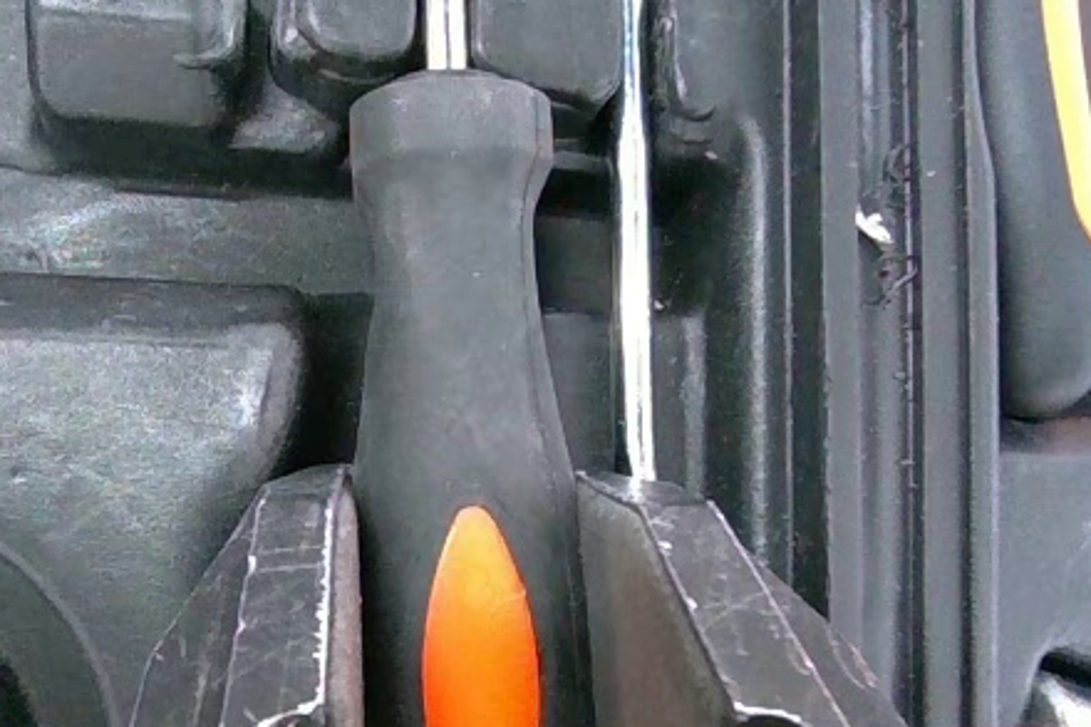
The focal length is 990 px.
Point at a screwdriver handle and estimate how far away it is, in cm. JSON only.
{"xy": [462, 552], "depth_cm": 8.5}
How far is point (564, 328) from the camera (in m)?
0.117
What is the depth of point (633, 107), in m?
0.113
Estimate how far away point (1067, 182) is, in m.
0.112
